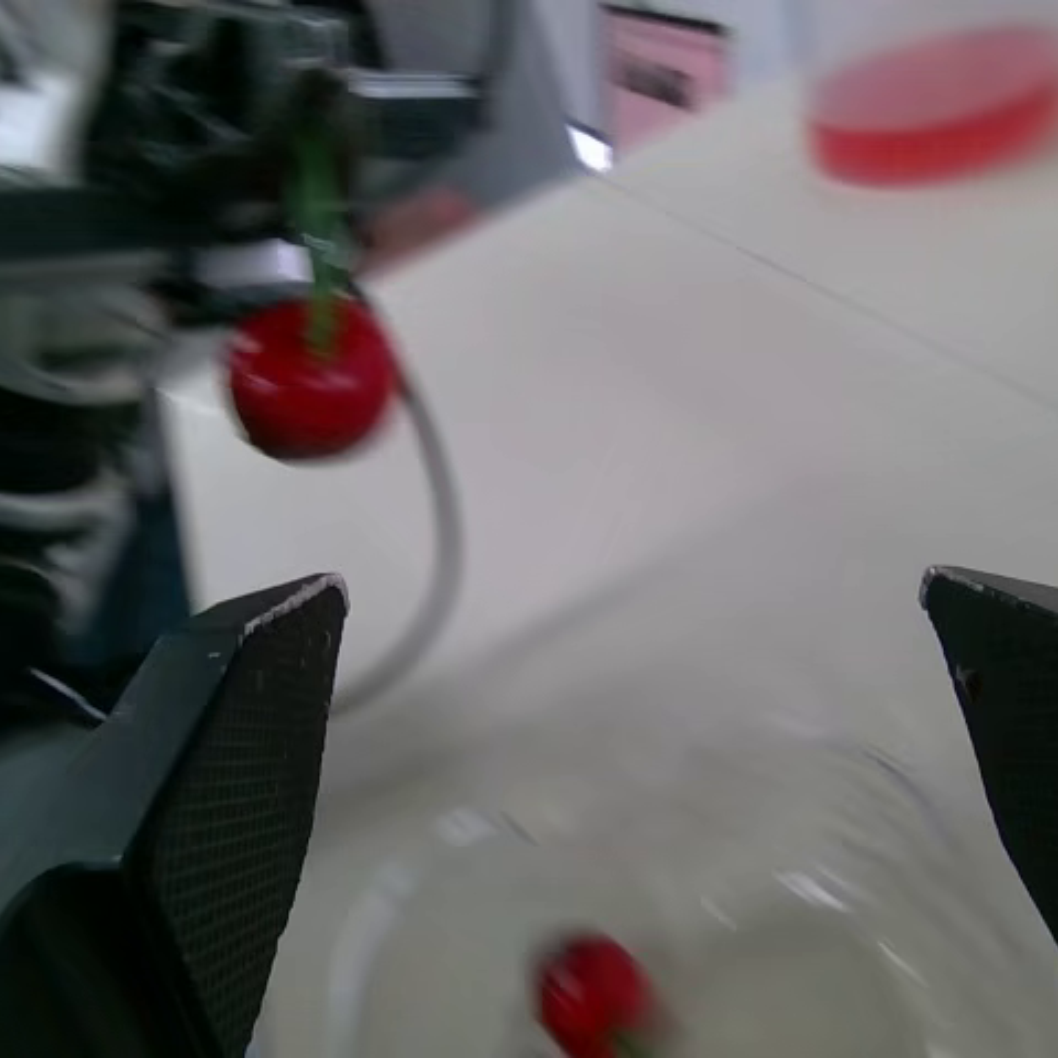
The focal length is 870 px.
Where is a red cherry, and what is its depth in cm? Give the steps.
Position in the image: (307, 402)
Edges: (230, 388), (396, 369)
Size in the image = √((396 - 230)² + (388 - 369)²) = 167 px
True size ≈ 2.7 cm
Distance = focal length × true size / size in the image = 870 × 2.7 / 167 = 14.1 cm
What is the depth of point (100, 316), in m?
0.25
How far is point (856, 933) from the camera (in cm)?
25.2
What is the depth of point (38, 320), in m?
0.25
